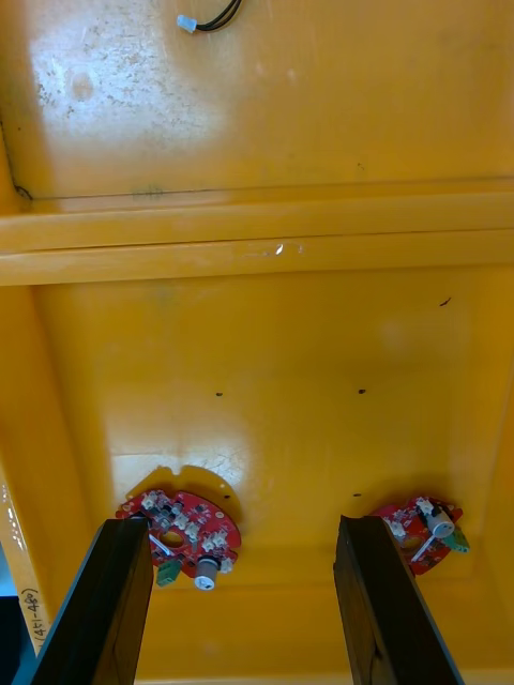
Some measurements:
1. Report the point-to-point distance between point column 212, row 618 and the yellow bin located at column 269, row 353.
22.0 cm
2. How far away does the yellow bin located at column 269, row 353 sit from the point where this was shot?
27.0 cm
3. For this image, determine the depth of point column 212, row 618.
32.4 cm
